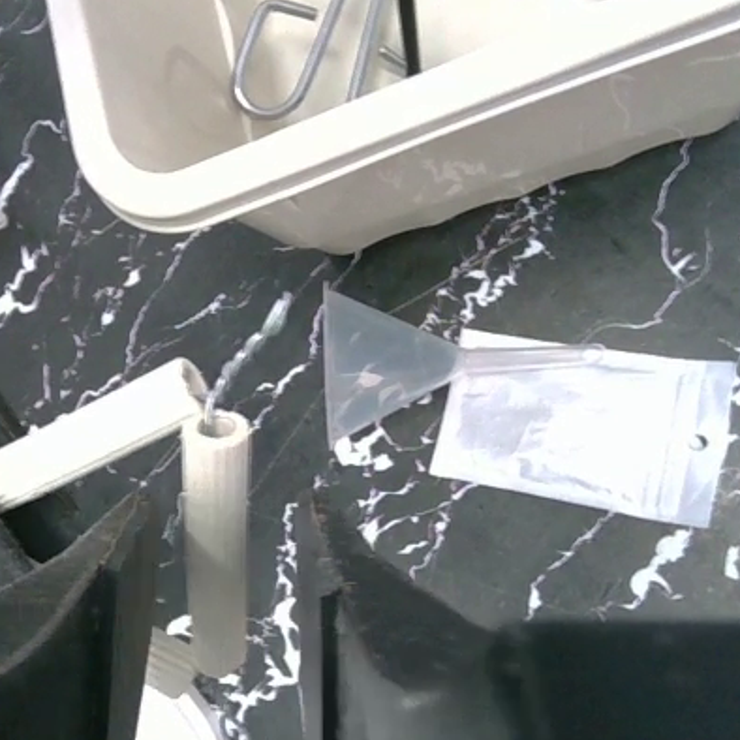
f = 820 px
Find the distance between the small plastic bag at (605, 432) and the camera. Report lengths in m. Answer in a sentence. In this image, the depth of the small plastic bag at (605, 432) is roughly 0.297m.
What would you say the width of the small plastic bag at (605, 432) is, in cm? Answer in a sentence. To fit around the small plastic bag at (605, 432), the fingers should spread 5.1cm.
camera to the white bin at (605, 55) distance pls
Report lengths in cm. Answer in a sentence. The distance from the camera to the white bin at (605, 55) is 17.3cm.
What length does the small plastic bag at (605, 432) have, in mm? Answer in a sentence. In the real world, the longest dimension of the small plastic bag at (605, 432) is about 97mm.
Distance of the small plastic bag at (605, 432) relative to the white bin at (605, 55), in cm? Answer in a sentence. Going straight from the white bin at (605, 55) to the small plastic bag at (605, 432) covers 15.8cm.
